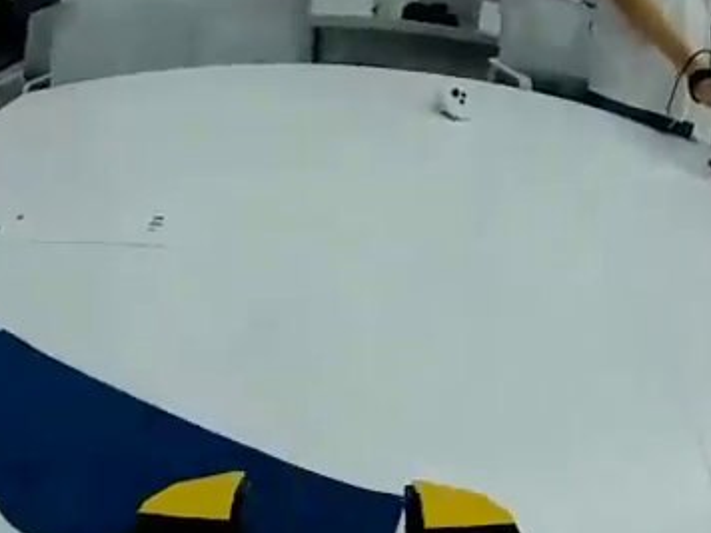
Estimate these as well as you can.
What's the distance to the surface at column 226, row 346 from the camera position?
281 millimetres
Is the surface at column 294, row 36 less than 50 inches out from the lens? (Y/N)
N
